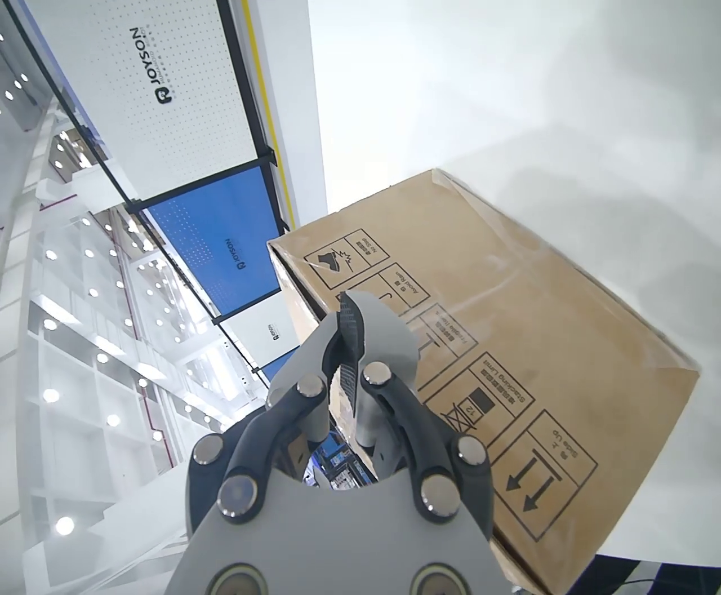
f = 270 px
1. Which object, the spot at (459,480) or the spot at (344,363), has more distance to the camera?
The spot at (344,363).
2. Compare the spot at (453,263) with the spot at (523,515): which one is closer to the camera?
The spot at (523,515).
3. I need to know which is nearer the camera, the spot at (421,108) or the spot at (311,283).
The spot at (311,283).
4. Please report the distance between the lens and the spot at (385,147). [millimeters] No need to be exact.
281 millimetres.
